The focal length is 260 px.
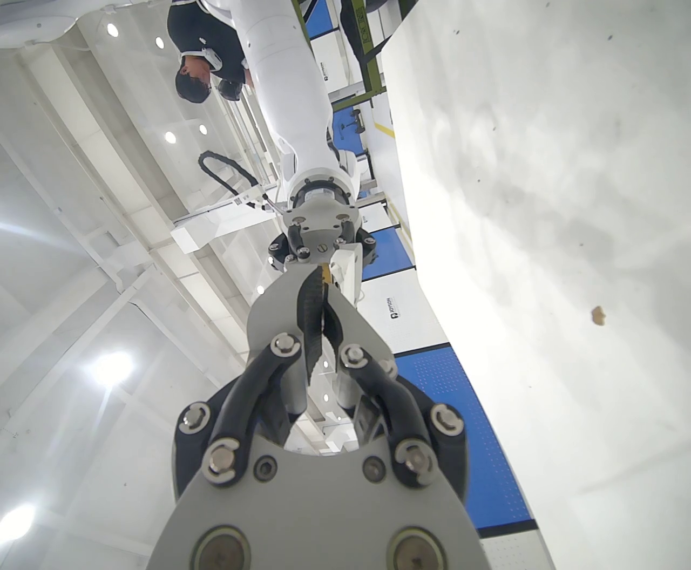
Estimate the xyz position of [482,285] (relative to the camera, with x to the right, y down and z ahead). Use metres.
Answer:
(0.206, -0.004, 0.336)

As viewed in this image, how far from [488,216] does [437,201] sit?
169mm

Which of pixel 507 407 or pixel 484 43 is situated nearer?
pixel 484 43

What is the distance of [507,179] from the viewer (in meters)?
0.219

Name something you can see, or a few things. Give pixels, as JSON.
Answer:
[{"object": "key", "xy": [324, 275]}]

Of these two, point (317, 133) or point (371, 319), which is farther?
point (371, 319)

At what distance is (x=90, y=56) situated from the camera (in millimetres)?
3046

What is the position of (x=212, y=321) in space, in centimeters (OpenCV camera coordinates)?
(-189.7, 56.0, 424.6)

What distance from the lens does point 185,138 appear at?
13.586 feet

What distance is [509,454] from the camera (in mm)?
366

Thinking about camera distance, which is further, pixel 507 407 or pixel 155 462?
pixel 155 462

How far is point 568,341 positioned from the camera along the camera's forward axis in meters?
0.192

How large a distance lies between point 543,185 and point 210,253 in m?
4.751

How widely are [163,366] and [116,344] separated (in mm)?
648

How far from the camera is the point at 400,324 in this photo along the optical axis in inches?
116.19

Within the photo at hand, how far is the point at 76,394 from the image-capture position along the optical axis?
227.4cm

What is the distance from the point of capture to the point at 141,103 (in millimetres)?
3639

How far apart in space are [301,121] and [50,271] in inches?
133.71
